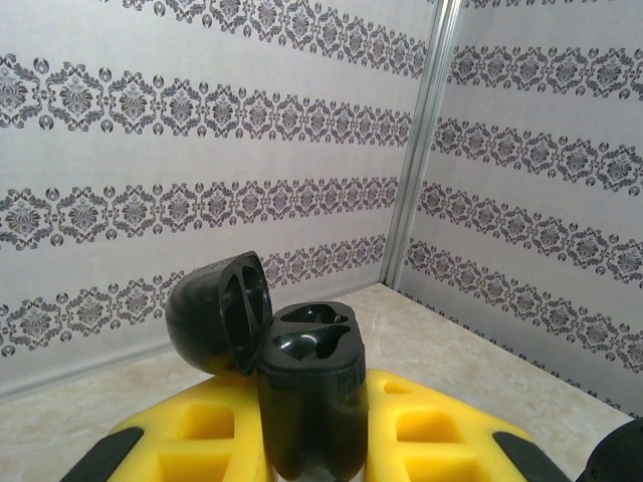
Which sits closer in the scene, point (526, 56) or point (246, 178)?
point (246, 178)

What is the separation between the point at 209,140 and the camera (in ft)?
1.80

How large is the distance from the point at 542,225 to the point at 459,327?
0.785ft

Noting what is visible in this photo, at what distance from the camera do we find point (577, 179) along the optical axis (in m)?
0.65

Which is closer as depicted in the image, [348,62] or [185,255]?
[185,255]

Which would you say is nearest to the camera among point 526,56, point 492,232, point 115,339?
point 115,339

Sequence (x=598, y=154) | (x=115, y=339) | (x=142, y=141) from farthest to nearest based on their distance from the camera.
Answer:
1. (x=598, y=154)
2. (x=115, y=339)
3. (x=142, y=141)

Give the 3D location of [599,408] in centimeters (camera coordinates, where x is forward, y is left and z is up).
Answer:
(58.7, -42.7, -24.6)

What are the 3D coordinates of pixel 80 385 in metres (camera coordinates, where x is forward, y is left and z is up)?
(0.487, 0.291, -0.176)

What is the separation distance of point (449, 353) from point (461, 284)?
0.20 metres

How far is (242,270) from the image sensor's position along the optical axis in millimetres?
91

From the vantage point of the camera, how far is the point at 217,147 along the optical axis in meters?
0.56

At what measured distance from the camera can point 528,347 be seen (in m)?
0.74

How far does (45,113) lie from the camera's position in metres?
0.41

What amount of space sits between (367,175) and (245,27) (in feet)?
1.21

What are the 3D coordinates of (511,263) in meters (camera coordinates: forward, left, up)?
(0.746, -0.374, -0.037)

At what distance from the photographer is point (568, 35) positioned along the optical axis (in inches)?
24.80

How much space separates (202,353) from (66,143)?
469 mm

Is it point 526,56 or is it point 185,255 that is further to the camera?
point 526,56

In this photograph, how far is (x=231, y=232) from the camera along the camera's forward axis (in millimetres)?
625

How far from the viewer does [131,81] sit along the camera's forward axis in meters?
0.46

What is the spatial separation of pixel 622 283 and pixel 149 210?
724mm

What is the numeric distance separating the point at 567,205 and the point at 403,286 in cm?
39.2
